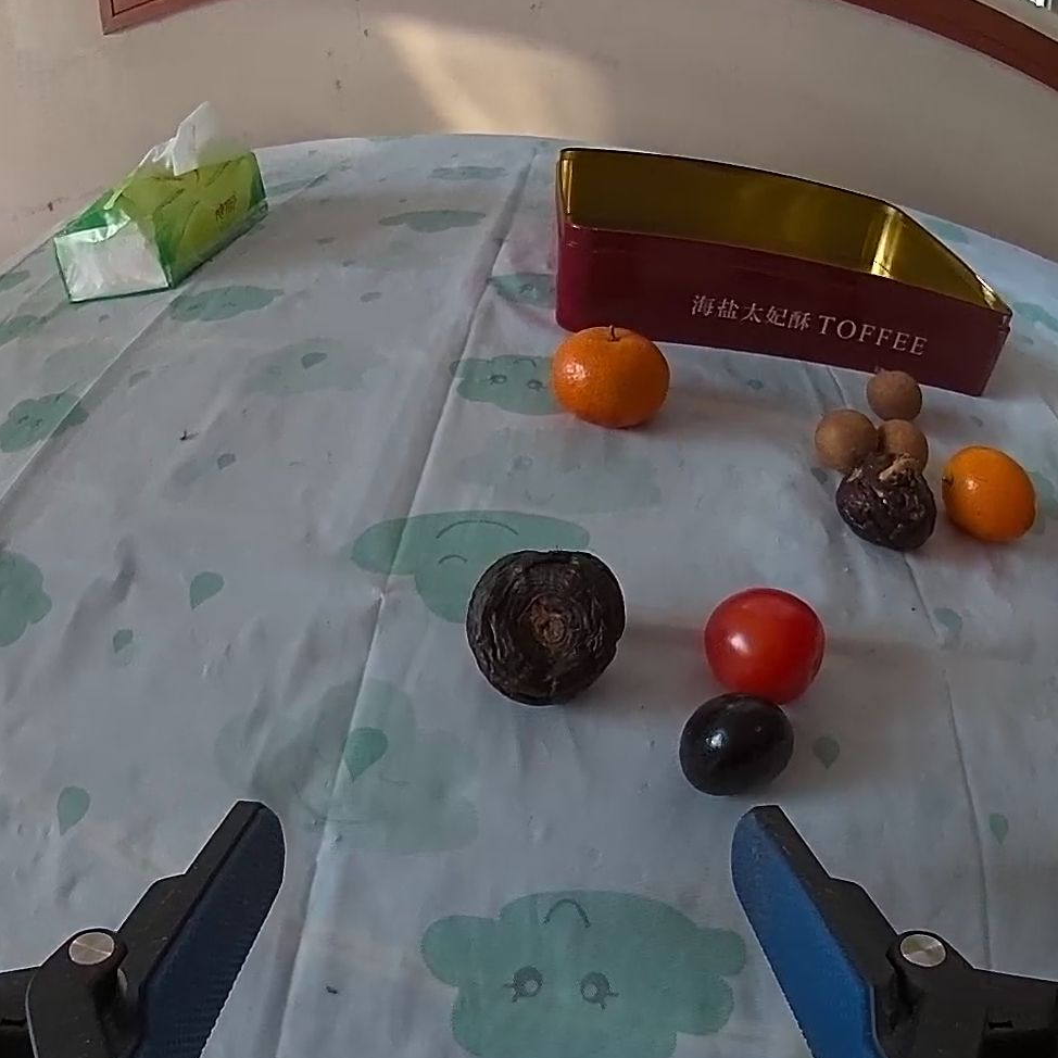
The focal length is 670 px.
If a gradient fades the image to black at its top edge, which of the dark wrinkled fruit @ (548, 611) or the green tissue pack would be dimmed more? the green tissue pack
Imagine walking toward the camera from a point far beyond both objects along its line of sight. Which would you reach second, the green tissue pack or the dark wrinkled fruit @ (548, 611)? the dark wrinkled fruit
Suppose the picture is reflected across a vertical line. Would the dark wrinkled fruit @ (548, 611) then sit to the right or left of the green tissue pack? left
Suppose the picture is mirrored left-to-right. Is the dark wrinkled fruit @ (548, 611) then to the left or right of the red cherry tomato @ (765, 634)? right
If someone pokes the left side of the red cherry tomato @ (765, 634) from the camera's perspective, does it slide farther or closer with respect to the green tissue pack? farther
At a constant speed, which of the dark wrinkled fruit @ (548, 611) or the green tissue pack would the camera reach sooner if heading straight for it? the dark wrinkled fruit
